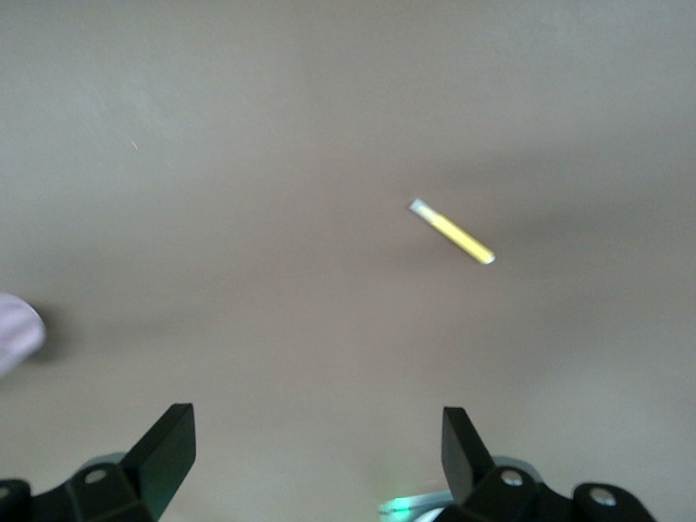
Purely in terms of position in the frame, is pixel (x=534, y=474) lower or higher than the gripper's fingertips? Lower
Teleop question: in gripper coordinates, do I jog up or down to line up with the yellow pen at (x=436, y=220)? Up
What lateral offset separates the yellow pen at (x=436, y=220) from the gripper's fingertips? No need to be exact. 5 in right
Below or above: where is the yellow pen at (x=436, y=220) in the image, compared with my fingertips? Above
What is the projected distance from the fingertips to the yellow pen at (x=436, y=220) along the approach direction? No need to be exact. Roughly 15 in
